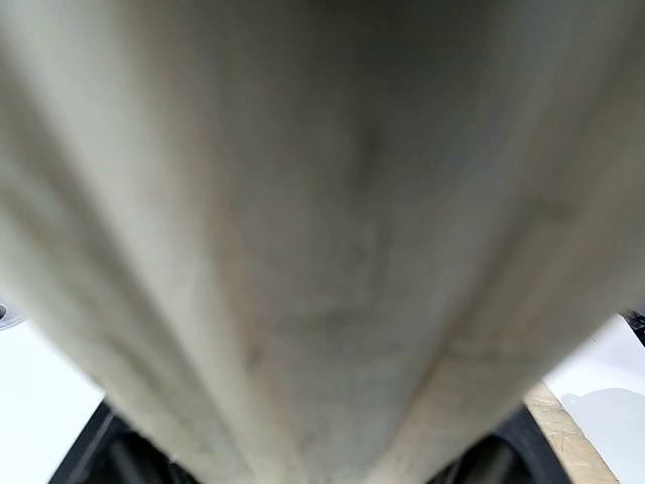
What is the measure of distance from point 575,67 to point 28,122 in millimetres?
97

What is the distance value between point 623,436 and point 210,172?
1.197 ft

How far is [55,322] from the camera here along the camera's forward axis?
0.201ft

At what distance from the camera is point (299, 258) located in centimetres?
5.0

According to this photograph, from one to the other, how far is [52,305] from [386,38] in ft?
0.26

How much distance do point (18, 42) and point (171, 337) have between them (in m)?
0.07

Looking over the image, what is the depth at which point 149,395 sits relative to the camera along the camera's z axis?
4.9cm

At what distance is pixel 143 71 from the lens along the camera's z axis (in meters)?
0.05

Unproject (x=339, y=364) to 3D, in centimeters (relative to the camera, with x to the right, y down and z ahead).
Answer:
(0.3, 1.6, 4.8)

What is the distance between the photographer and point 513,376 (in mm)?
49

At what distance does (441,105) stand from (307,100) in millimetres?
20

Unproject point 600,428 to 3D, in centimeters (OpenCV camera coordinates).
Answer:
(22.7, 13.4, 24.7)

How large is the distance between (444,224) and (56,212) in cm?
7.3

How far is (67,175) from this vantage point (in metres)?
0.06

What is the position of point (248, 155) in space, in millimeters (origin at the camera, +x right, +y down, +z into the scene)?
(-12, -18, 51)

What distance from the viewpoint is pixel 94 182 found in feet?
0.19

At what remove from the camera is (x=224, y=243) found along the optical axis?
0.05 metres

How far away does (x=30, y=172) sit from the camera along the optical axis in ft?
0.20
